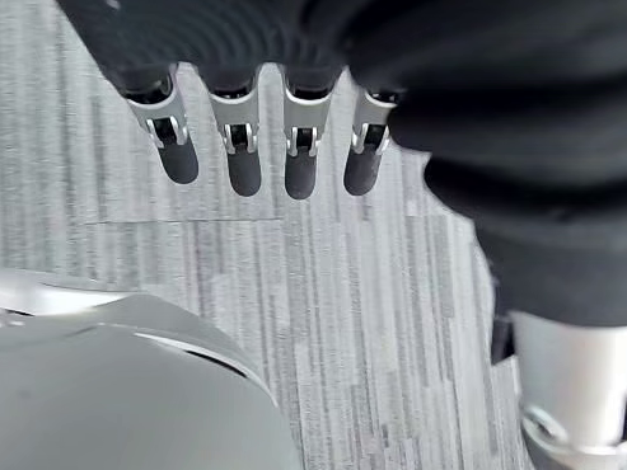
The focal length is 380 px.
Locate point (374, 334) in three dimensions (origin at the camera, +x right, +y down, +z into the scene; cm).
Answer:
(12.9, 21.2, 81.6)

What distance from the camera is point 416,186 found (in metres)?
0.930

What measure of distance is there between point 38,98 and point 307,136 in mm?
519

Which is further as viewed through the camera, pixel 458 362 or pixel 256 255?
pixel 458 362

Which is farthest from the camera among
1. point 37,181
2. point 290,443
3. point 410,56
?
point 37,181

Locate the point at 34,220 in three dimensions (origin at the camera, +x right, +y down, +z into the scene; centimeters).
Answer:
(-36.1, -1.9, 48.3)

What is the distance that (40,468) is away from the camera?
74 mm

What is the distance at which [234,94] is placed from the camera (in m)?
0.131

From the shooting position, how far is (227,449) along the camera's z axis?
0.344 feet

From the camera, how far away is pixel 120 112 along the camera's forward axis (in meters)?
0.555

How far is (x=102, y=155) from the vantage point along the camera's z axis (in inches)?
21.13

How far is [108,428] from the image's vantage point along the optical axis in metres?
0.088

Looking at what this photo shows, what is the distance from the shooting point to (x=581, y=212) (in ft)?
0.142

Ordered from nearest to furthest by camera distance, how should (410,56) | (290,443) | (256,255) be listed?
(410,56) → (290,443) → (256,255)

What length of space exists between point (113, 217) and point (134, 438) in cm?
51.2

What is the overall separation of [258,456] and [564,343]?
0.092 m

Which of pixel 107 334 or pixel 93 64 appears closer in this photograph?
pixel 107 334

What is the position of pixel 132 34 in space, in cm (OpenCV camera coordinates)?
(-3.3, -3.6, 7.1)

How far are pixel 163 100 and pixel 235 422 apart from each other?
100 millimetres

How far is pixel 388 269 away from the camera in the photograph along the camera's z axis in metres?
0.856

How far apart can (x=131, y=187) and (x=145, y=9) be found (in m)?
0.547

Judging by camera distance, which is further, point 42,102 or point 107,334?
point 42,102

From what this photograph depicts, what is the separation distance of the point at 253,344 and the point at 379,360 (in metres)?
0.306
